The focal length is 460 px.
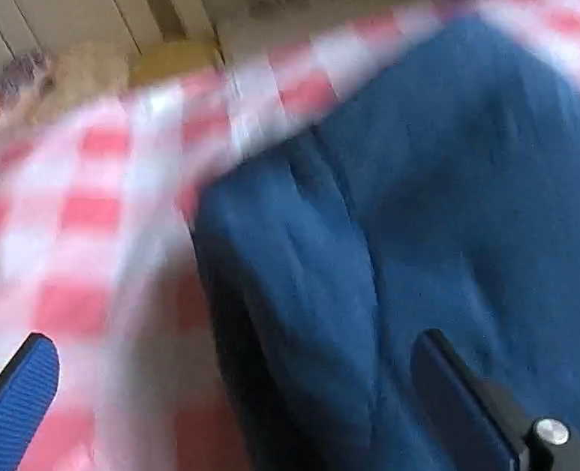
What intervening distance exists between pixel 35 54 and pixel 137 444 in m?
0.965

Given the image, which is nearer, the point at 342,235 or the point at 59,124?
the point at 342,235

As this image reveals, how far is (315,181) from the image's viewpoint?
23.7 centimetres

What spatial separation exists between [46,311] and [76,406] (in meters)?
0.084

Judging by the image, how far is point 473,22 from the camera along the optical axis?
0.278 metres

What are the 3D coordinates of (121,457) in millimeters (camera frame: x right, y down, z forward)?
(-97, 136, 243)

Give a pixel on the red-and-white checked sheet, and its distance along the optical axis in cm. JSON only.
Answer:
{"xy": [58, 258], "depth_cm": 34.0}

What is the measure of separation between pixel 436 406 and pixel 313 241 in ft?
0.398

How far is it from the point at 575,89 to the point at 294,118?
273 mm

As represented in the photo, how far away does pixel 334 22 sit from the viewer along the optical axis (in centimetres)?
88.9

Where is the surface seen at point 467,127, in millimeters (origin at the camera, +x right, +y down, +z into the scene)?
(97, -56, 233)

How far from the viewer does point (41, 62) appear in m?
0.860

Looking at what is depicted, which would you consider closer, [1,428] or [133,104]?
[1,428]

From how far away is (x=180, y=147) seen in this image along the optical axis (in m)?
0.453

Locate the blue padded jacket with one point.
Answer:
(485, 228)

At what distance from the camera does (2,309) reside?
300 mm

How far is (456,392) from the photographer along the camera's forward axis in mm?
90

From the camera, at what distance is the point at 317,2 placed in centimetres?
98.0

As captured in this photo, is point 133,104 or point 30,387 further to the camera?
point 133,104
